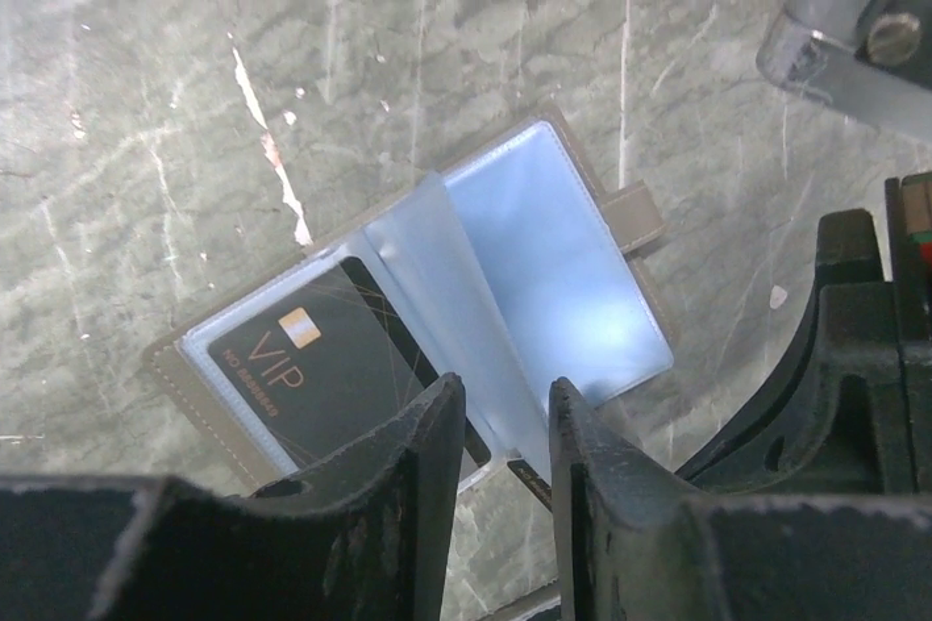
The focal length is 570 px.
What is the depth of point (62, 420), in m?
0.172
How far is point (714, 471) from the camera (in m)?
0.158
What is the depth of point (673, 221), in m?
0.227
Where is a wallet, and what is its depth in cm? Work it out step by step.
Position in the image: (478, 282)
Opposite edges: (244, 479), (664, 228)
Span in pixels = √((664 - 244)² + (479 - 228)²) = 489 px
True span ≈ 17.8 cm
Depth = focal length · true span / span in pixels = 570 · 17.8 / 489 = 20.7 cm
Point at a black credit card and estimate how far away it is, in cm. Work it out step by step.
Position in the image: (323, 362)
Opposite edges: (254, 411), (397, 316)
Span in pixels = √((397 - 254)² + (411 - 316)²) = 172 px
True span ≈ 5.7 cm
Depth = focal length · true span / span in pixels = 570 · 5.7 / 172 = 18.9 cm
